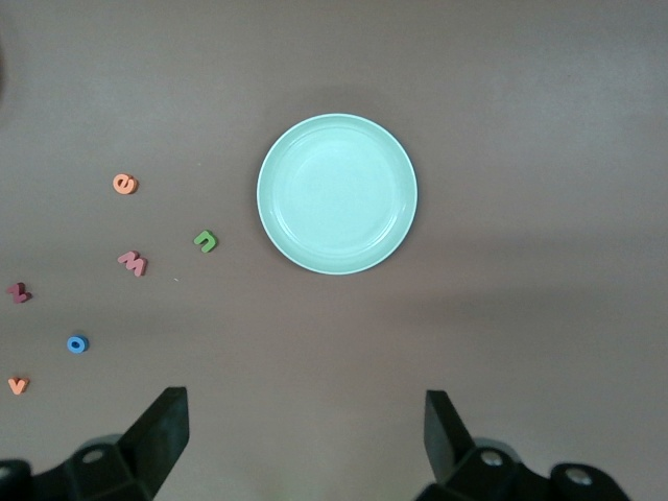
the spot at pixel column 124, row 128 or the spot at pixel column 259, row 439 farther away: the spot at pixel column 259, row 439
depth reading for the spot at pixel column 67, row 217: 53.2 centimeters
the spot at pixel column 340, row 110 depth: 50.2 centimeters
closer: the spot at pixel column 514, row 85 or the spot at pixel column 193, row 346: the spot at pixel column 514, row 85
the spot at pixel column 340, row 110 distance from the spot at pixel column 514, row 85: 21.6 centimeters
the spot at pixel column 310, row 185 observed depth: 51.8 centimeters
